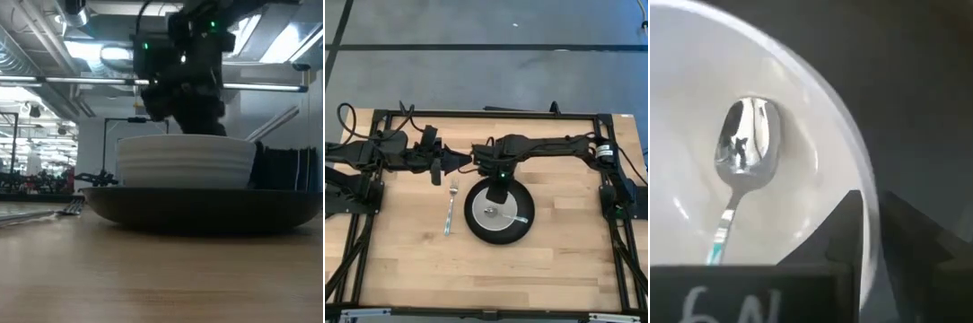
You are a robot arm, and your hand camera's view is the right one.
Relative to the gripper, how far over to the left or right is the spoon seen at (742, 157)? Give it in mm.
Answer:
63 millimetres left
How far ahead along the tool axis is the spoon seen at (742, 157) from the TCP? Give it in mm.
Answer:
48 millimetres
